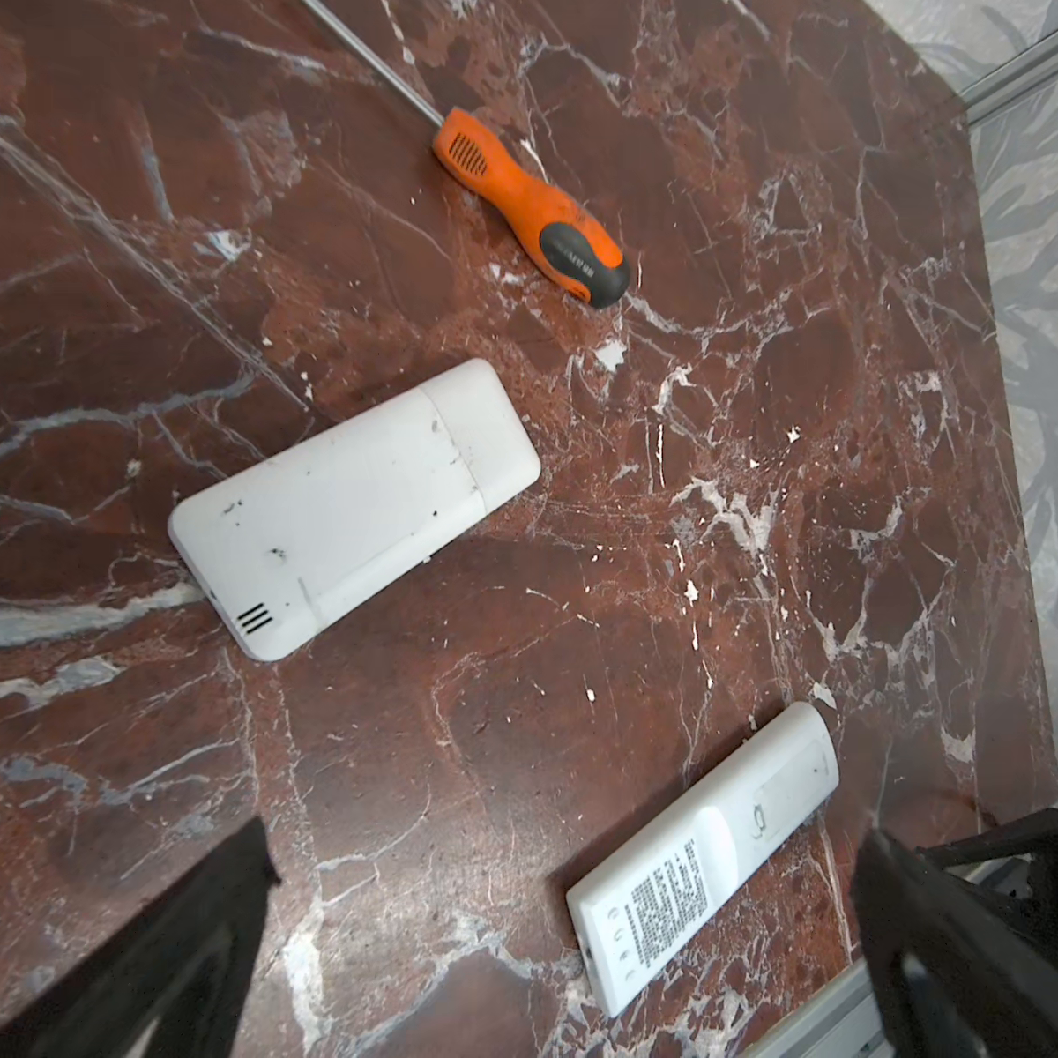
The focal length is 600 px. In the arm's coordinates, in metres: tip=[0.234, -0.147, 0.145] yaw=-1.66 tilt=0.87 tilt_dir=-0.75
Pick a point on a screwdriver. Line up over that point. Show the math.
Screwdriver: at (576, 255)
Where the gripper would land: (314, 749)
Gap right in the image: about 0.092 m
Gap up in the image: about 0.193 m
Image right, in the arm's axes = (cos(yaw), sin(yaw)) = (cos(-1.66), sin(-1.66)) = (-0.089, -0.996)
Image up, in the arm's axes = (-sin(yaw), cos(yaw)) = (0.996, -0.089)
Move = gap right * image right + gap up * image up = 0.092 * (-0.089, -0.996) + 0.193 * (0.996, -0.089) = (0.184, -0.109) m
New position = tip + move = (0.234, -0.147) + (0.184, -0.109) = (0.418, -0.256) m
Length of the move = sqrt(0.184^2 + (-0.109)^2) = 0.214 m
Lined up before moving (within 0.02 m)? 0.214 >= 0.02, so no
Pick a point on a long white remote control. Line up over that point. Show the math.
Long white remote control: at (641, 905)
Where the gripper would land: (314, 749)
Gap right in the image: about 0.134 m
Gap up in the image: about -0.071 m
Image right, in the arm's axes = (cos(yaw), sin(yaw)) = (cos(-1.66), sin(-1.66)) = (-0.089, -0.996)
Image up, in the arm's axes = (-sin(yaw), cos(yaw)) = (0.996, -0.089)
Move = gap right * image right + gap up * image up = 0.134 * (-0.089, -0.996) + (-0.071) * (0.996, -0.089) = (-0.083, -0.127) m
New position = tip + move = (0.234, -0.147) + (-0.083, -0.127) = (0.151, -0.274) m
Length of the move = sqrt((-0.083)^2 + (-0.127)^2) = 0.152 m
Lined up before moving (within 0.02 m)? 0.152 >= 0.02, so no
